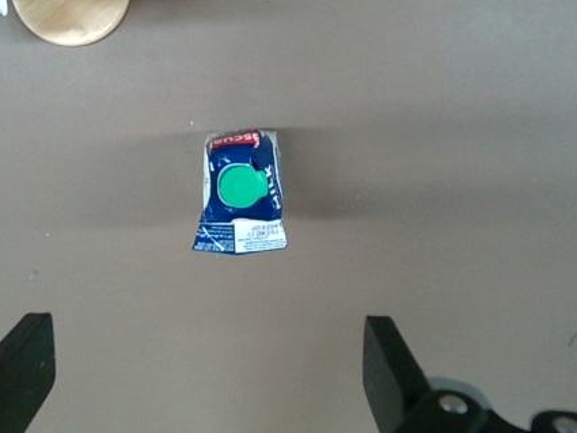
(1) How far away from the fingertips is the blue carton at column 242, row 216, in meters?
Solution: 0.223
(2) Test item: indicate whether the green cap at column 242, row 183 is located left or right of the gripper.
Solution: right
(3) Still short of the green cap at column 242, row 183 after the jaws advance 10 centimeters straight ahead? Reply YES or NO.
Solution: YES
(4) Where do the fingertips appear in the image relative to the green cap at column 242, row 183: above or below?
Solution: below
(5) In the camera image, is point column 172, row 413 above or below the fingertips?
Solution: below
